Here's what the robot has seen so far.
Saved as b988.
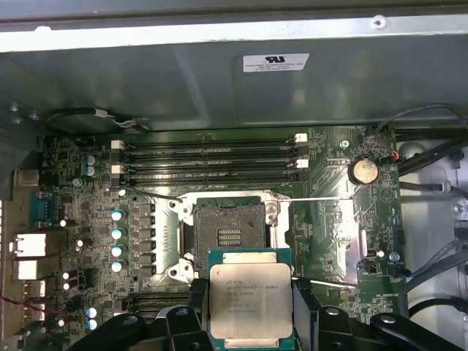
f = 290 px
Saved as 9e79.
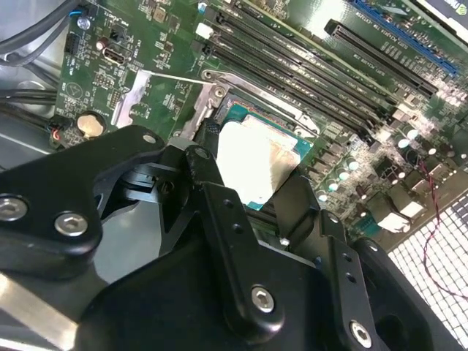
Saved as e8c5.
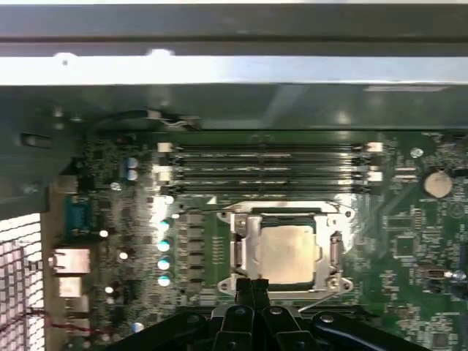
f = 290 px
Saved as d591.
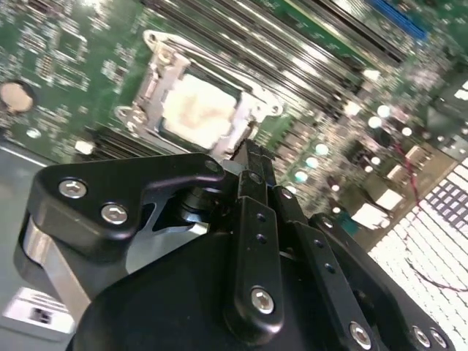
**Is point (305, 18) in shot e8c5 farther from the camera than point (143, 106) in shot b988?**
No.

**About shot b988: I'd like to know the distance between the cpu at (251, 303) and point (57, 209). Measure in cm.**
18.7

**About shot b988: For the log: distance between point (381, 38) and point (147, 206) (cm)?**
19.7

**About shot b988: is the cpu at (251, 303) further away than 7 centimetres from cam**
Yes.

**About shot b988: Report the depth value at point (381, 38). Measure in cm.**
10.2

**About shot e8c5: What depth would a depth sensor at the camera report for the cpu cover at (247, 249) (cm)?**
21.5

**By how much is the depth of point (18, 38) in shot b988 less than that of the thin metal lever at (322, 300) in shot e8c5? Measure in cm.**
12.1

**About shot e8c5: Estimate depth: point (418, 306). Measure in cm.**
22.4

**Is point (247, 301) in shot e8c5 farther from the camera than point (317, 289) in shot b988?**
No.

